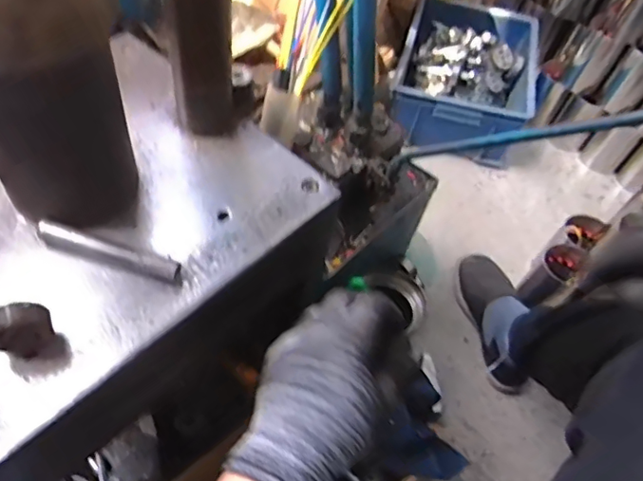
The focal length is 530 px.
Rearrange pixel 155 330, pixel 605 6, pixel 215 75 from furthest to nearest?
pixel 605 6 → pixel 215 75 → pixel 155 330

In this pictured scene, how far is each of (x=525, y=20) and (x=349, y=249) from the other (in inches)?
36.03

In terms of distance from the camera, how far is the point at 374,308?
369 millimetres

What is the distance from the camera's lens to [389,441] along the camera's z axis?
63.7 centimetres

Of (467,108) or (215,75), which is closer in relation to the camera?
(215,75)

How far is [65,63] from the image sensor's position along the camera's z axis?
15.54 inches

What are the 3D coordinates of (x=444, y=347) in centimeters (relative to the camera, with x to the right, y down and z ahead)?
(21.2, 19.4, 94.9)

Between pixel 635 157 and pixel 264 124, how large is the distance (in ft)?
2.98

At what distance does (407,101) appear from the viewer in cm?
120.5

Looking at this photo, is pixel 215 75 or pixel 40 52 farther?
pixel 215 75

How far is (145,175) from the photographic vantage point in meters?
0.57

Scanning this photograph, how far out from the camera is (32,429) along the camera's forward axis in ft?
1.27

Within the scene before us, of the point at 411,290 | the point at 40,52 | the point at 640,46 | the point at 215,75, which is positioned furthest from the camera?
the point at 640,46

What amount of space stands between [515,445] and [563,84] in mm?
817

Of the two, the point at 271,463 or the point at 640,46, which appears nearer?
the point at 271,463

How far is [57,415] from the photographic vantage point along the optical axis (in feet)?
1.29

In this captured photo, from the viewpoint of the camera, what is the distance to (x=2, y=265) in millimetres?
473

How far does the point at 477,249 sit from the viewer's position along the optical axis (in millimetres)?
1137

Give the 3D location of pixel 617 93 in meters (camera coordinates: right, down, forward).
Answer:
(0.594, -0.291, 1.194)

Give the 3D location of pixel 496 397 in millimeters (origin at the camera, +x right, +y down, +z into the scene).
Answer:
(298, 276, 928)

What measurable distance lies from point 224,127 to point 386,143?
0.844ft

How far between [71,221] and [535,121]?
1025 millimetres
